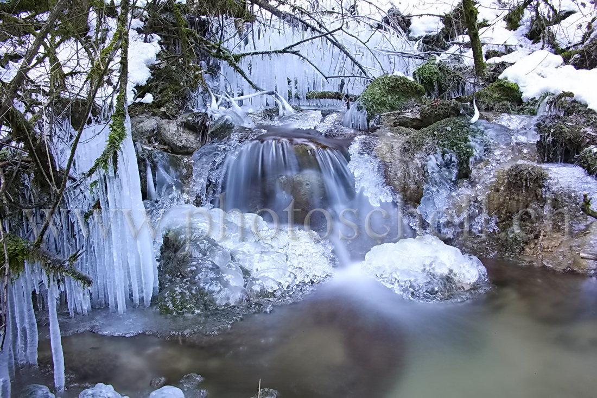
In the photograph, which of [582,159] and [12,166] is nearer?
[12,166]

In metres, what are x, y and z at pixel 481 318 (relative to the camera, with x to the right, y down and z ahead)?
(1.49, 0.97, 3.18)

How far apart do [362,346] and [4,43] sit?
3391mm

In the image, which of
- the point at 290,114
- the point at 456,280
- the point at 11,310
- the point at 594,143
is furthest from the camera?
the point at 290,114

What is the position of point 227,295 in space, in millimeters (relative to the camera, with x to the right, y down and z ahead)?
(-604, 824, 3324)

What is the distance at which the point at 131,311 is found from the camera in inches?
121

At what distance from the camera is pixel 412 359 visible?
2721 millimetres

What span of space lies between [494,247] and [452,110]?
212 centimetres

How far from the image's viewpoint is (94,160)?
2.89 m

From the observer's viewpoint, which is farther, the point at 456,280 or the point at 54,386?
the point at 456,280

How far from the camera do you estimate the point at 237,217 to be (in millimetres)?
4520

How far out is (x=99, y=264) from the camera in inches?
113

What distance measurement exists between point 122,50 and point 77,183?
920 mm

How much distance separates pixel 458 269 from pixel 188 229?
271 cm

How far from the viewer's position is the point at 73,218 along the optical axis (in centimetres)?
284

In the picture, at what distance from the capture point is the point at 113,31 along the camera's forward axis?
18.3 ft

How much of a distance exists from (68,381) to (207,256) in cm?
153

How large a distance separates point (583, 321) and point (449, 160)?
234cm

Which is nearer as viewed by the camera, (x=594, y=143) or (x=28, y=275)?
(x=28, y=275)

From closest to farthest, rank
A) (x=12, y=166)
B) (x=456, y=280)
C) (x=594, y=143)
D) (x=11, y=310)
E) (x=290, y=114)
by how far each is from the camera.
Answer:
(x=11, y=310) < (x=12, y=166) < (x=456, y=280) < (x=594, y=143) < (x=290, y=114)

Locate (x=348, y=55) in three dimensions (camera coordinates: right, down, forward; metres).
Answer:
(0.78, -2.25, 6.13)

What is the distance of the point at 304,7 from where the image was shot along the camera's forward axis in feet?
18.9

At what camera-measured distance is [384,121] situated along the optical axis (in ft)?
19.6
